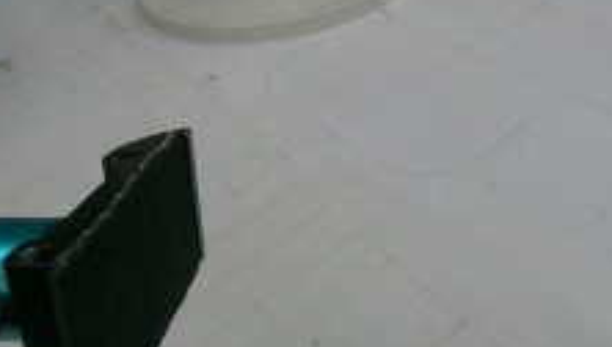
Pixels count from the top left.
Would the surface at <530, 191> be more than 10 cm from the camera in this shot?
(1) No (2) Yes
Answer:
(2) Yes
Depth reading at the surface at <563, 183>?
(1) 5 cm (2) 24 cm (3) 11 cm
Answer:
(2) 24 cm
Determine the additional camera distance of the surface at <100, 81> over the surface at <503, 329>.
(1) 18 cm (2) 4 cm (3) 2 cm (4) 9 cm
Answer:
(1) 18 cm
From where the camera sits, does the surface at <1, 254> lie nearer than the surface at <293, 172>?
(1) No (2) Yes
Answer:
(2) Yes
Roughly how far is the surface at <100, 81> from the surface at <1, 254> in the actual scene?
(1) 6 cm (2) 32 cm (3) 10 cm (4) 18 cm
Answer:
(2) 32 cm
Could you estimate how far the surface at <337, 329> is from the camera?
(1) 39 cm (2) 73 cm (3) 21 cm
Answer:
(3) 21 cm
Between the surface at <563, 183> and the surface at <293, 172>, what's the distance?
(1) 12 cm (2) 25 cm
Answer:
(1) 12 cm
Estimate the distance that separates the surface at <337, 329> and the surface at <530, 191>.
(1) 6 cm (2) 10 cm (3) 3 cm
Answer:
(2) 10 cm
